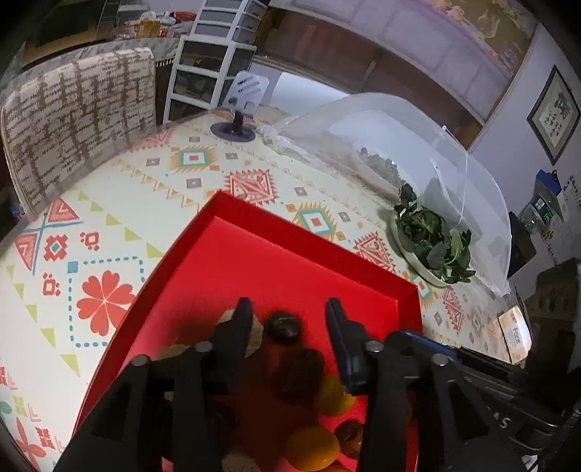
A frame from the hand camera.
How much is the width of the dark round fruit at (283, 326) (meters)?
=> It's about 0.026 meters across.
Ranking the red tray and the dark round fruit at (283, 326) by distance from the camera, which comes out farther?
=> The more distant is the red tray.
